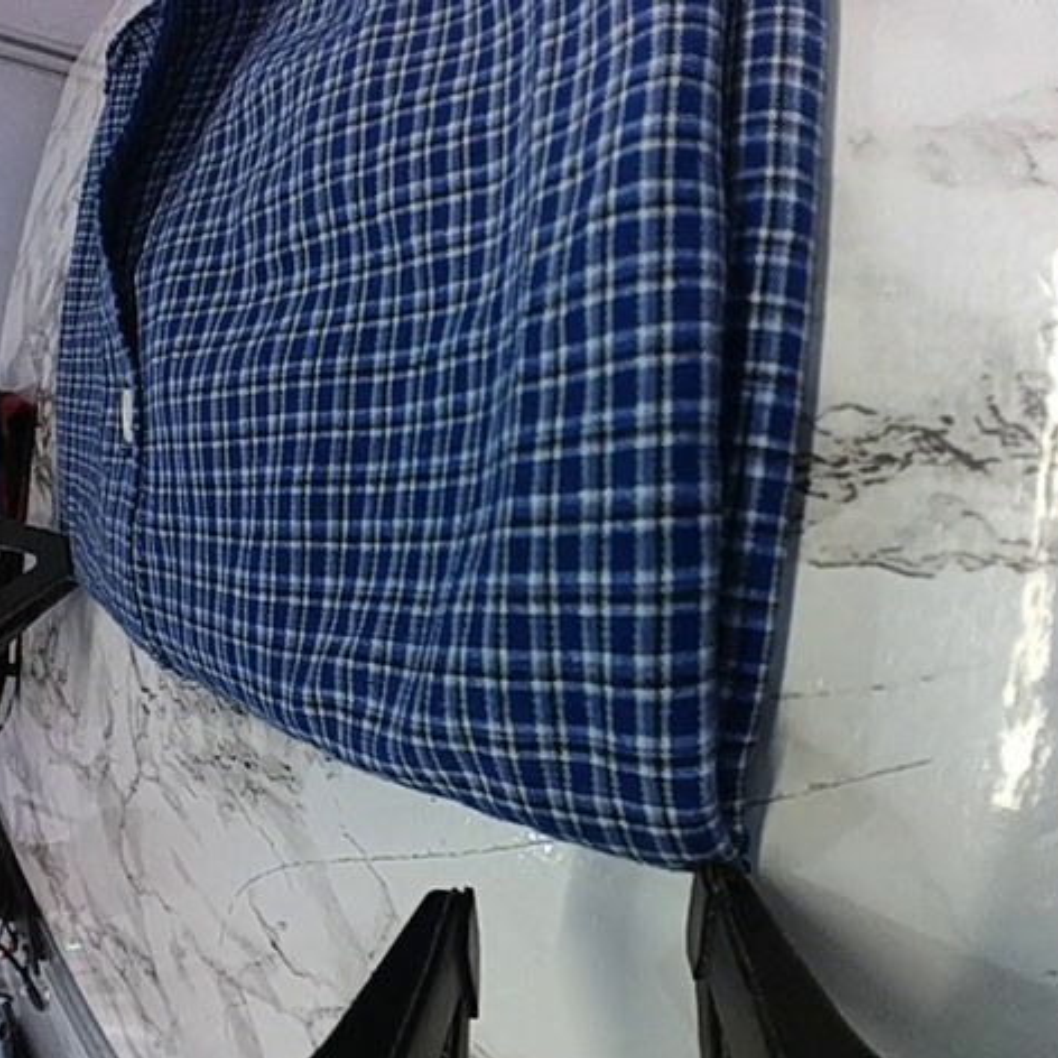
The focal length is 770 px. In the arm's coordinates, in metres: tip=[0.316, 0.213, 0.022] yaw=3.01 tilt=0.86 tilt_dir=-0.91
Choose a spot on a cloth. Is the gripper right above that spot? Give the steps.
Cloth: pixel (442, 281)
Where the gripper would land: (642, 893)
Error right in the image ≈ -0.030 m
Error up in the image ≈ 0.096 m
Image right, in the arm's axes = (cos(yaw), sin(yaw)) = (cos(3.01), sin(3.01)) = (-0.991, 0.131)
Image up, in the arm's axes = (-sin(yaw), cos(yaw)) = (-0.131, -0.991)
Move = error right * image right + error up * image up = -0.030 * (-0.991, 0.131) + 0.096 * (-0.131, -0.991) = (0.017, -0.099) m
Target = tip + move = (0.316, 0.213) + (0.017, -0.099) = (0.333, 0.114) m
Length of the move = sqrt(0.017^2 + (-0.099)^2) = 0.100 m
Lined up (within 0.02 m)? 0.100 >= 0.02, so no
